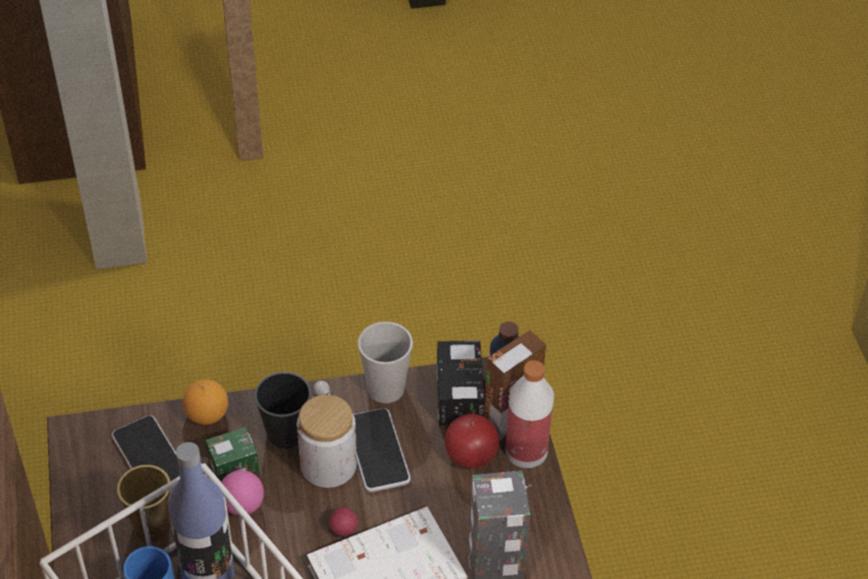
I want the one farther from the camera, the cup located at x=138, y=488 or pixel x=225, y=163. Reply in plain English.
Probably pixel x=225, y=163.

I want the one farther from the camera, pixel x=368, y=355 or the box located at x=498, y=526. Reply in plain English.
Probably pixel x=368, y=355.

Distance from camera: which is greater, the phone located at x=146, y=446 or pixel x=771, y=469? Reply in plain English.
I'd go with pixel x=771, y=469.

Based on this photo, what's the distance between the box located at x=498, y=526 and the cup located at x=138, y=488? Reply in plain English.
Approximately 0.55 meters.

